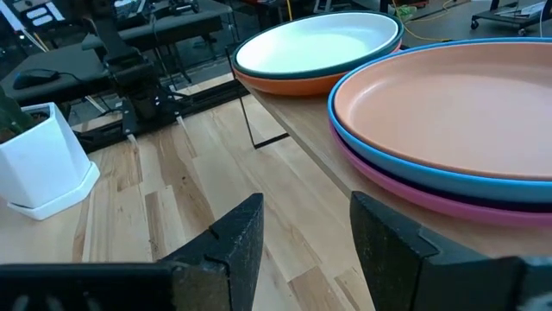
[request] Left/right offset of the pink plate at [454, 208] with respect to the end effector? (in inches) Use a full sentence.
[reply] Seen from the wrist camera, the pink plate at [454, 208] is offset from the fingertips by 2.8 inches right.
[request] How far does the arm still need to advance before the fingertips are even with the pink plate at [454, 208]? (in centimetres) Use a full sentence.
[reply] The axial distance from the jaws to the pink plate at [454, 208] is 1.9 centimetres.
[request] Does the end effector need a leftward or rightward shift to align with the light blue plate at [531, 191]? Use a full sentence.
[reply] Horizontally, the light blue plate at [531, 191] is offset from the gripper to the right.
